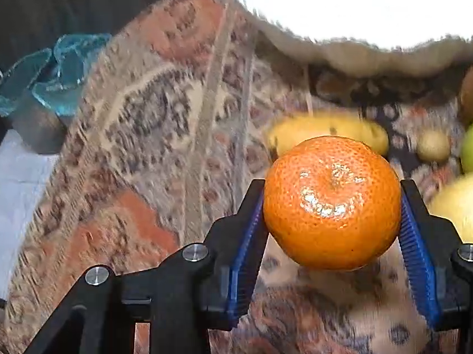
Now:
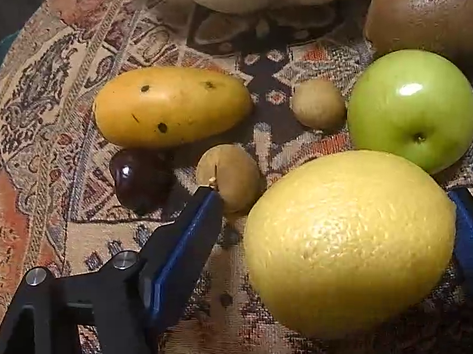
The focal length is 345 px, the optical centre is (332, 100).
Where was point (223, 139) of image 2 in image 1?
hidden
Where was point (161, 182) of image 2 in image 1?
hidden
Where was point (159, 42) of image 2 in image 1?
[283, 90]
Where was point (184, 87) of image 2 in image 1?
[360, 133]
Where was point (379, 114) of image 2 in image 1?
out of view
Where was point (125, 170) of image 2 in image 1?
hidden
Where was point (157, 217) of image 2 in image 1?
hidden
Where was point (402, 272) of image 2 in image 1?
out of view
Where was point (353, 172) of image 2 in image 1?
out of view
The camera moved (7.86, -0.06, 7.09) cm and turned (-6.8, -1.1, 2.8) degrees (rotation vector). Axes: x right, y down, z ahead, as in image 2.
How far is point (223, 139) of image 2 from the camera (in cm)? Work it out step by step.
In image 1: hidden, so can't triangulate
Estimated depth ≈ 15.2 cm
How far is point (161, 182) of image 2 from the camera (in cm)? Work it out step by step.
In image 1: hidden, so can't triangulate
Estimated depth ≈ 13.2 cm
